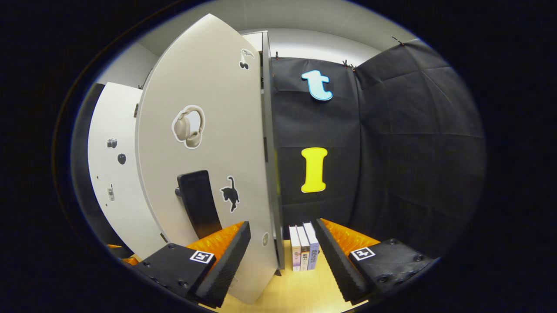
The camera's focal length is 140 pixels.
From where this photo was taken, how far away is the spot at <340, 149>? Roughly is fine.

About 80 cm.

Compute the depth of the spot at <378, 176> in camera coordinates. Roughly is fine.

Estimated at 65 cm.

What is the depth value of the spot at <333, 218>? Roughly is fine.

The camera is 84 cm from the spot at <333, 218>.

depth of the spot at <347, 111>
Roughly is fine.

Depth: 79 cm.

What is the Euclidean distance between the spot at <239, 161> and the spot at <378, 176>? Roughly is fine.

79 cm or so.

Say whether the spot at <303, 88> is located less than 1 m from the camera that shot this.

Yes.

